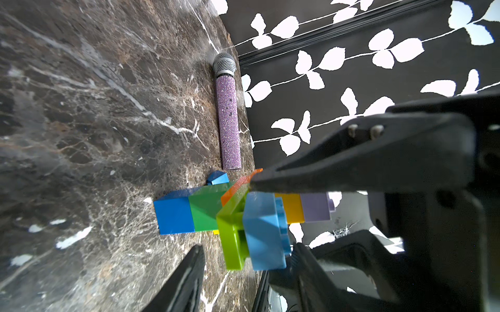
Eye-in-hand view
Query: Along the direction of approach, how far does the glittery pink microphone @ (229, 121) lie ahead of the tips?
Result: 27 centimeters
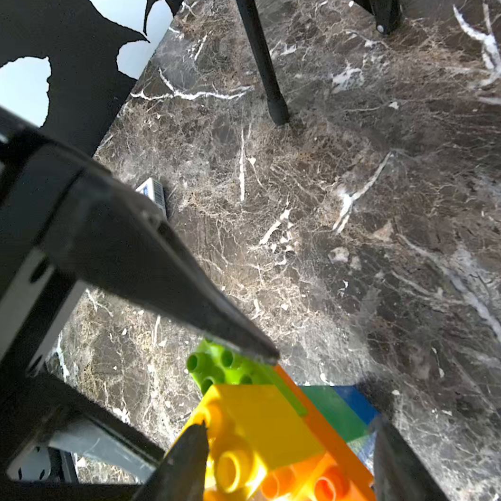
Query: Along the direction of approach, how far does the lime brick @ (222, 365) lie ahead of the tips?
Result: 5 centimeters
